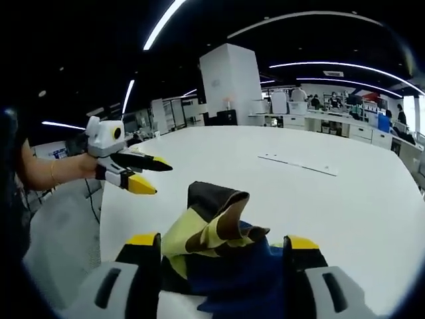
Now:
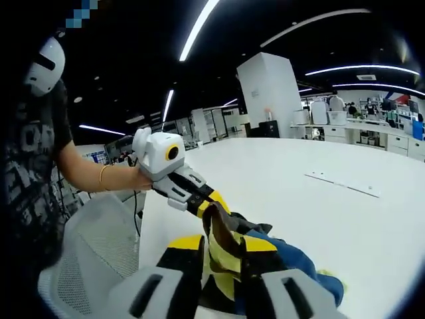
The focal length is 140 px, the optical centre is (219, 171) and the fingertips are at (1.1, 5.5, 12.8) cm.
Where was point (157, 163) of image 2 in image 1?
[106, 143]
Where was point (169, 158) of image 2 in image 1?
[114, 138]
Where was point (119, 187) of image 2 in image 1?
[71, 177]
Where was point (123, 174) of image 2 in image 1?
[75, 162]
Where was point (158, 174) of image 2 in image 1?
[104, 150]
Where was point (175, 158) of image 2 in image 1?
[119, 138]
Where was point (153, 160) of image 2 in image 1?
[102, 140]
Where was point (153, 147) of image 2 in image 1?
[102, 129]
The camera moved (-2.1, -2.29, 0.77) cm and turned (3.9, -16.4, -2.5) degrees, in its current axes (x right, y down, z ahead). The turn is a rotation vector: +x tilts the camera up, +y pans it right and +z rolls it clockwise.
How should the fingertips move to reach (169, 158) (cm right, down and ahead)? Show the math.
Same point in image 1: (114, 138)
Lens distortion: too large to triangulate
Depth by eye ≈ 20.4 cm
Right of the camera ≈ -7.7 cm
Down from the camera ≈ -2.0 cm
Offset = (right, down, depth) - fingertips = (-7.7, -2.0, 20.4) - (1.1, 5.5, 12.8) = (-8.8, -7.5, 7.6) cm
Between the fingers? no
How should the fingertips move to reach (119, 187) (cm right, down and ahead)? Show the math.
Same point in image 1: (71, 177)
Lens distortion: too large to triangulate
Depth by eye ≈ 24.2 cm
Right of the camera ≈ -21.2 cm
Down from the camera ≈ 3.3 cm
Offset = (right, down, depth) - fingertips = (-21.2, 3.3, 24.2) - (1.1, 5.5, 12.8) = (-22.3, -2.2, 11.4) cm
Between the fingers? no
